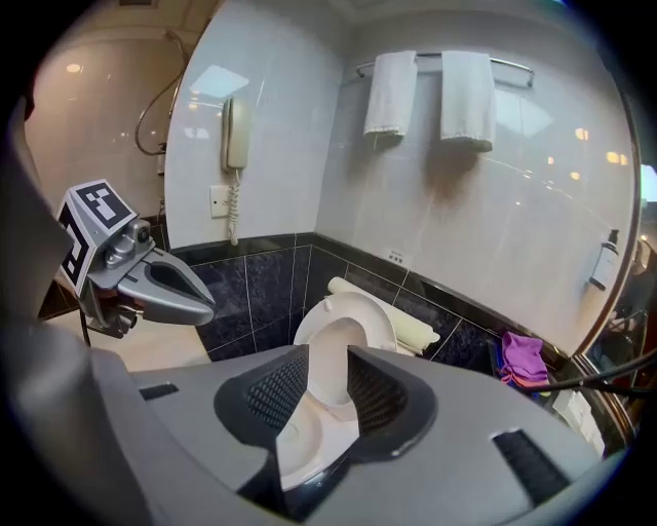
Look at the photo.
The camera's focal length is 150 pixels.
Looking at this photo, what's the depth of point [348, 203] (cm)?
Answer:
The camera is 58.4 centimetres from point [348, 203].
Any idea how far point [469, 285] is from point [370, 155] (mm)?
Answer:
I'd say 541 millimetres.
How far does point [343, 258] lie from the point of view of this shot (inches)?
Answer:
It's about 26.0 inches away.
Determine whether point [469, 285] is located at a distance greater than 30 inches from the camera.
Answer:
No.
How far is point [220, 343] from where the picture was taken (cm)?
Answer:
Point [220, 343] sits about 56.3 centimetres away.
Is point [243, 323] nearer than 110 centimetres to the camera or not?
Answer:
Yes.
